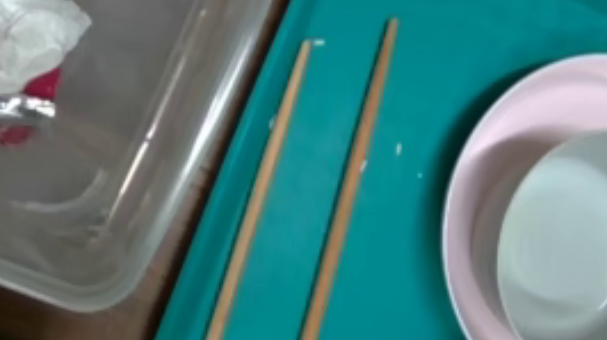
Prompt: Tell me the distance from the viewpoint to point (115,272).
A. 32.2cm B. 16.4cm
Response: A.

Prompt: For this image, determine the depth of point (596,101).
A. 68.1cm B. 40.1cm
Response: B.

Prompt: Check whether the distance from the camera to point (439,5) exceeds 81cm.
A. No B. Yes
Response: A.

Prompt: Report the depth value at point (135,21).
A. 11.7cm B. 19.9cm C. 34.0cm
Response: C.

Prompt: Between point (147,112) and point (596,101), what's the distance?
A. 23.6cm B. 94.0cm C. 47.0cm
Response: A.

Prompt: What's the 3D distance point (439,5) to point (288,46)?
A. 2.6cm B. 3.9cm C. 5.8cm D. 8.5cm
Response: D.

